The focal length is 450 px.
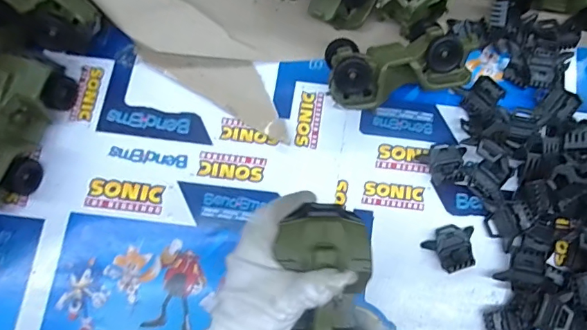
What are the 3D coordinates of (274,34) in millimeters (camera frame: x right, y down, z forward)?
(-23, -183, 642)

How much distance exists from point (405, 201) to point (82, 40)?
45.8cm

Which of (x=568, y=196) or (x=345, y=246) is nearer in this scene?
(x=345, y=246)

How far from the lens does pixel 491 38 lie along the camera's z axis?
572mm

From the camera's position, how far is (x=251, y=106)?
2.002 ft

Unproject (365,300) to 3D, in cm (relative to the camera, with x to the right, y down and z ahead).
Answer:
(8.9, 16.5, 52.8)

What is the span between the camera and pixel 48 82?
0.590 metres

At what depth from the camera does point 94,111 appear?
637mm

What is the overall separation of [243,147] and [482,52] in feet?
1.146

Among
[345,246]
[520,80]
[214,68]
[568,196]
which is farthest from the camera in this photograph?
[214,68]

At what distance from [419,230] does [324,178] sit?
138mm

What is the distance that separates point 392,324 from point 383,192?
0.529ft

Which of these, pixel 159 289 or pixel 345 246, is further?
pixel 159 289

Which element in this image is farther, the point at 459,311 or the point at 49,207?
the point at 49,207

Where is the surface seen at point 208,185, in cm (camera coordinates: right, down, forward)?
(-10.4, 2.7, 59.0)

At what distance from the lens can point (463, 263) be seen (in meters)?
0.503

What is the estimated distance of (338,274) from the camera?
308mm

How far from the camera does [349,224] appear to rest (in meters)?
0.364

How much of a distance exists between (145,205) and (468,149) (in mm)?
419

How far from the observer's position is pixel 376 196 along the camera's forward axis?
0.559 m

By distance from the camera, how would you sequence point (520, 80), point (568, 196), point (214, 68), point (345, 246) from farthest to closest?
point (214, 68) > point (520, 80) > point (568, 196) > point (345, 246)

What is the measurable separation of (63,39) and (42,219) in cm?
22.6

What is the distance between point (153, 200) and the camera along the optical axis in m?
0.595
